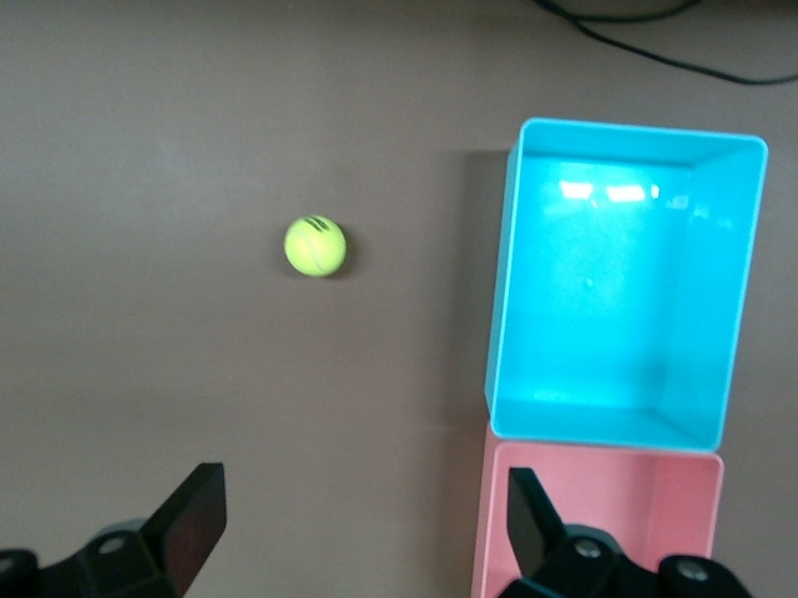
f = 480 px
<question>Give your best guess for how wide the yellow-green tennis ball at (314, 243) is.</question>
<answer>The real-world width of the yellow-green tennis ball at (314, 243) is close to 6.7 cm.</answer>
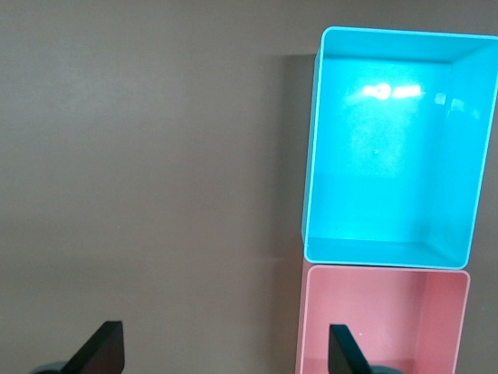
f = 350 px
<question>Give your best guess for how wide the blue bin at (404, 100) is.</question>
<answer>The real-world width of the blue bin at (404, 100) is close to 24.4 cm.</answer>
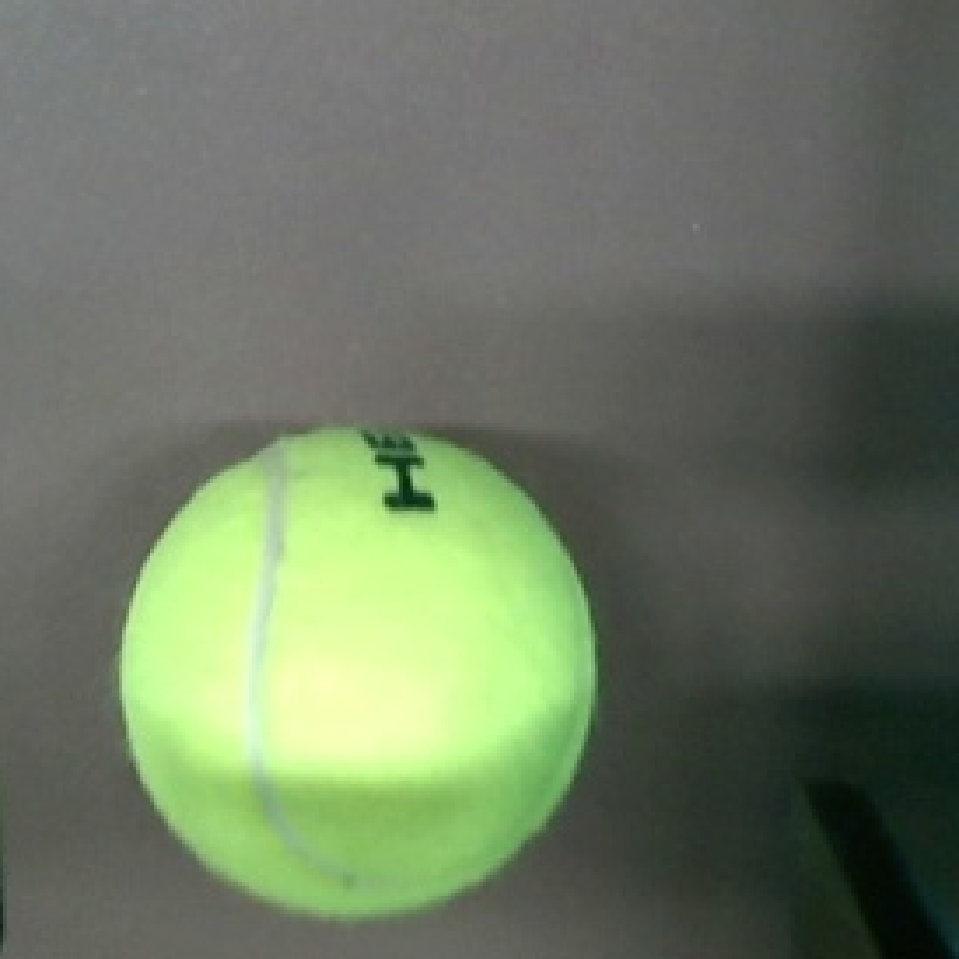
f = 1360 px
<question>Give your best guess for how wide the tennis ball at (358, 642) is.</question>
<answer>The real-world width of the tennis ball at (358, 642) is close to 6.0 cm.</answer>
